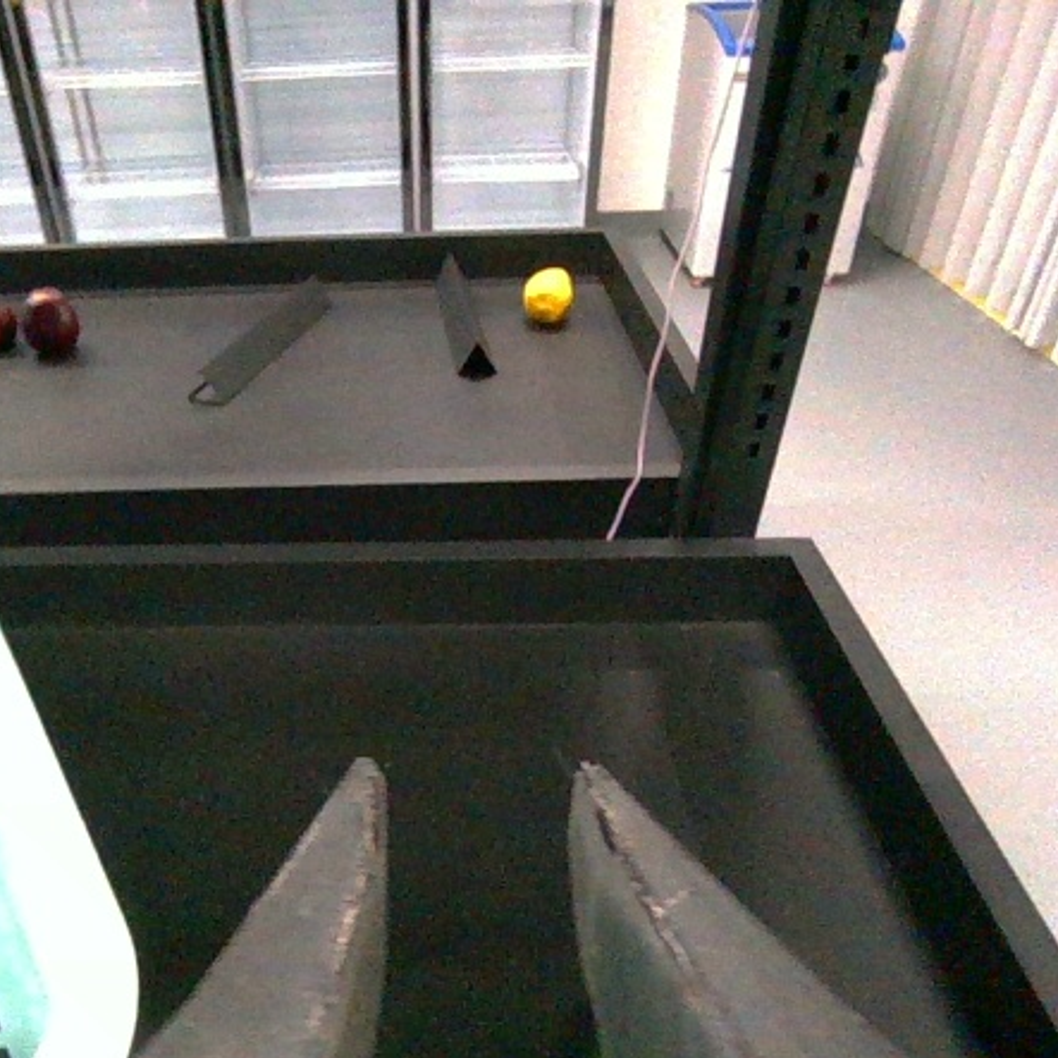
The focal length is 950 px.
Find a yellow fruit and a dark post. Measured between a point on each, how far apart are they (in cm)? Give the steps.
Yellow fruit: pixel (545, 292), depth ≈ 130.5 cm
Dark post: pixel (786, 266), depth ≈ 65.7 cm
Offset across the image ≈ 19.2 cm
Depth offset = 130.5 − 65.7 = 64.8 cm
Straight-line distance = √(offset across the image² + depth offset²) = √(19.2² + 64.8²) = 67.6 cm
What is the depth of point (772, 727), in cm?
71.4
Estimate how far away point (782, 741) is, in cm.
70.0
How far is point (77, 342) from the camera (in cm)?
132.3
